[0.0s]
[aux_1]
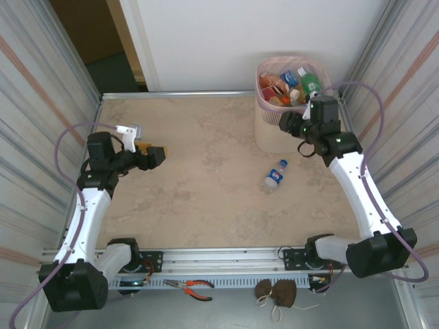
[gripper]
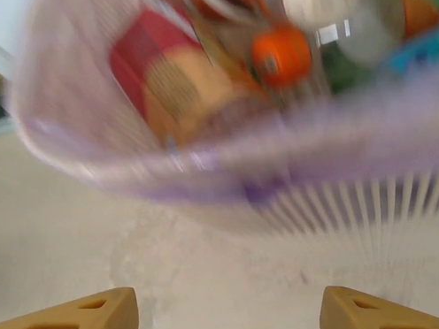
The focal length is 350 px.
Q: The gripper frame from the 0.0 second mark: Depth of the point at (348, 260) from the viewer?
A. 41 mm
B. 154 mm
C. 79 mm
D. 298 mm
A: D.
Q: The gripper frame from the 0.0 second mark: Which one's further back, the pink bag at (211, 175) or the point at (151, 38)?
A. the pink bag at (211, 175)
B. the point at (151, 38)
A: B.
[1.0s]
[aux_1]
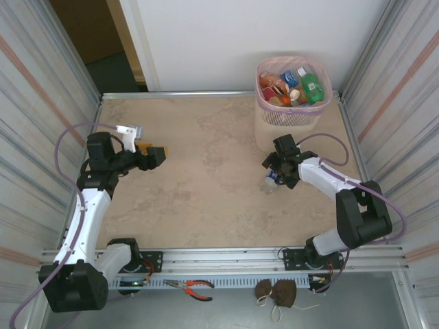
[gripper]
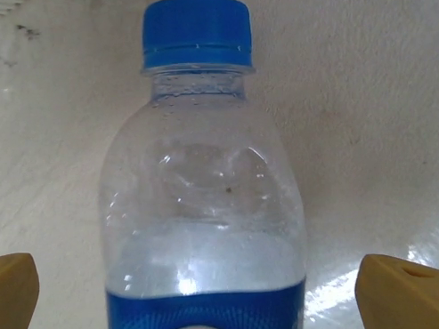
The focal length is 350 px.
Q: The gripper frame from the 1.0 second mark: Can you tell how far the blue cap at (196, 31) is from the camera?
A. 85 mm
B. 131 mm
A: A.
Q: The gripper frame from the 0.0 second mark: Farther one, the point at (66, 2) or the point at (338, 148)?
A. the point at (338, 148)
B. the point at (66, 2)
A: B.
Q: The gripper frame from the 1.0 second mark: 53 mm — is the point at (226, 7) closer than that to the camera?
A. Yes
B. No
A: B.
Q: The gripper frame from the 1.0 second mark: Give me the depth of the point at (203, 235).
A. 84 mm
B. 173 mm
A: A.
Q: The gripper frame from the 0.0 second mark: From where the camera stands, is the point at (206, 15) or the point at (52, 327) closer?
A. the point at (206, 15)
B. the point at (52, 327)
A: B.
